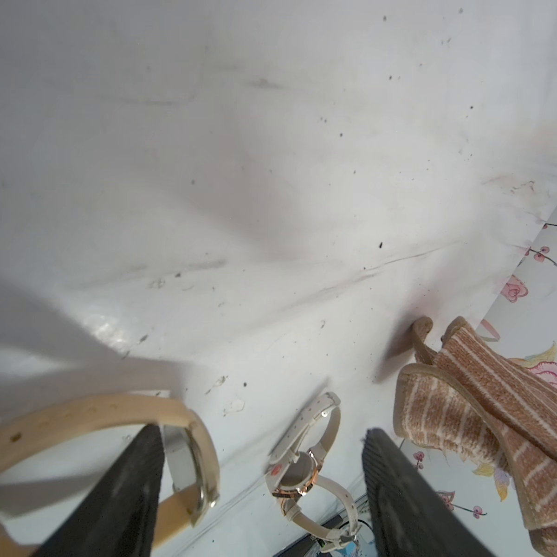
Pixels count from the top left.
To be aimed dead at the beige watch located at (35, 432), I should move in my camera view up.
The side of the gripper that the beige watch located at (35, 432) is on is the left.
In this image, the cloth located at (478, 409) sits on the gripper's right.
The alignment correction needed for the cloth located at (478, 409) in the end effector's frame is 140 mm to the right and 87 mm down.
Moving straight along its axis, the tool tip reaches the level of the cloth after 89 mm.
